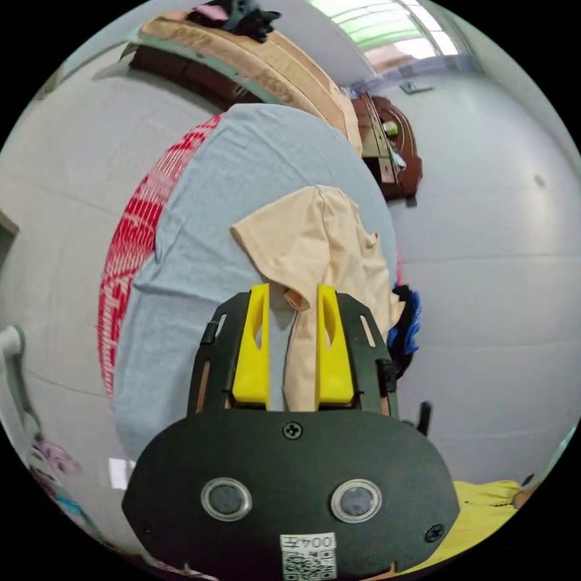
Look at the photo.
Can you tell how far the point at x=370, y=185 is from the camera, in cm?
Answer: Approx. 76.6 centimetres.
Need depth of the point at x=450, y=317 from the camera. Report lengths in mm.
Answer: Approx. 1013 millimetres.
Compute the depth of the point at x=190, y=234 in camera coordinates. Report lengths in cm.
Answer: Approx. 20.1 centimetres.
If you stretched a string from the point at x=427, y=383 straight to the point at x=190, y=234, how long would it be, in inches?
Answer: Approx. 62.9 inches.
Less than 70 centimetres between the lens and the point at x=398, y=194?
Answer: Nope.
